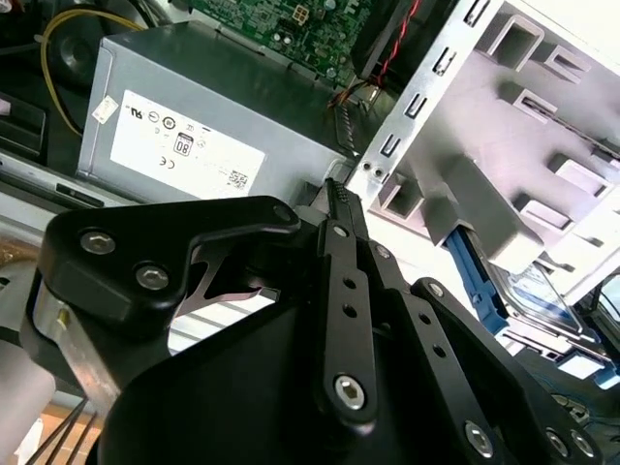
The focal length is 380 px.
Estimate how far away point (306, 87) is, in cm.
29.9
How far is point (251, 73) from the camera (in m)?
0.26
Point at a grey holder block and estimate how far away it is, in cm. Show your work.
Pixel: (511, 39)
Edges: (496, 61), (525, 18)
Size in pixels = √((525 - 496)² + (61 - 18)²) = 52 px
Physical size ≈ 3.8 cm
Distance from the camera = focal length · physical size / size in pixels = 380 · 3.8 / 52 = 27.8 cm
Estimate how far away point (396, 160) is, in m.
0.19
